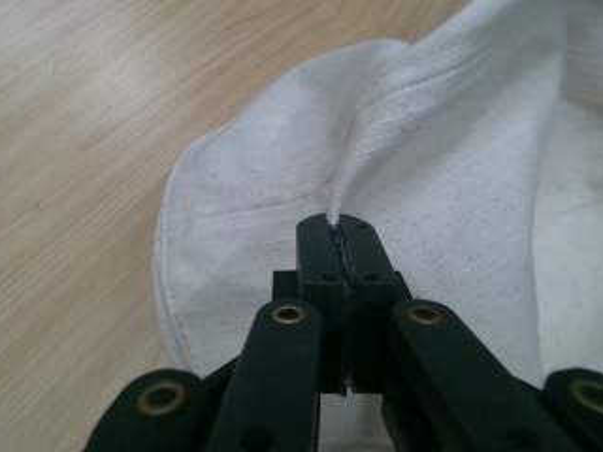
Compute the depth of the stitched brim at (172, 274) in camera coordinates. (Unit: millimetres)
It's about 159 mm away.
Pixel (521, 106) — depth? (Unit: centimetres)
I'd estimate 15.1 cm.
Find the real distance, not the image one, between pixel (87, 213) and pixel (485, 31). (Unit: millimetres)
About 170 mm apart.
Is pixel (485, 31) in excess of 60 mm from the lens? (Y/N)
Y
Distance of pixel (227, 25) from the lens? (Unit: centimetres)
The camera is 24.8 cm from pixel (227, 25).
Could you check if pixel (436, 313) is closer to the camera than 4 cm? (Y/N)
N
